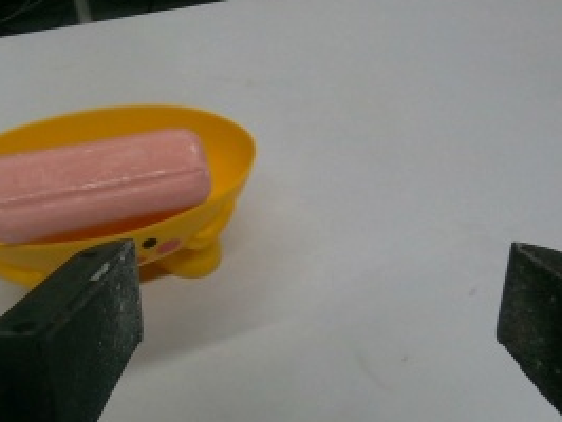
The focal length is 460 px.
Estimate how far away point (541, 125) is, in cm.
31.9
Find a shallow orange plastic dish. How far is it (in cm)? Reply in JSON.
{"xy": [176, 241], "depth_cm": 17.7}
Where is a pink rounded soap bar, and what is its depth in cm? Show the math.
Location: (58, 190)
Opposite edges: (84, 145), (97, 224)
Size in the image = √((97 - 84)² + (224 - 145)²) = 80 px
Actual size ≈ 2.7 cm
Distance from the camera = focal length × actual size / size in the image = 460 × 2.7 / 80 = 15.5 cm
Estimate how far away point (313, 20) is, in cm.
38.6
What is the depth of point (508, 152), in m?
0.295
